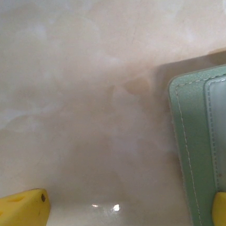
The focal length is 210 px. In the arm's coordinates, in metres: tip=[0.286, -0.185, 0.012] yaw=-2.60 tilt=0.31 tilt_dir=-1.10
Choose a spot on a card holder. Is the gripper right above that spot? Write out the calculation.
Card holder: pixel (193, 145)
Where the gripper would land: (131, 198)
Error right in the picture ~ 0.026 m
Error up in the picture ~ 0.028 m
Picture right, in the arm's axes = (cos(yaw), sin(yaw)) = (cos(-2.60), sin(-2.60)) = (-0.857, -0.516)
Picture up, in the arm's axes = (-sin(yaw), cos(yaw)) = (0.516, -0.857)
Move = error right * picture right + error up * picture up = 0.026 * (-0.857, -0.516) + 0.028 * (0.516, -0.857) = (-0.008, -0.037) m
New position = tip + move = (0.286, -0.185) + (-0.008, -0.037) = (0.278, -0.222) m
Distance to move = sqrt((-0.008)**2 + (-0.037)**2) = 0.038 m
Lined up (within 0.02 m)? 0.038 >= 0.02, so no
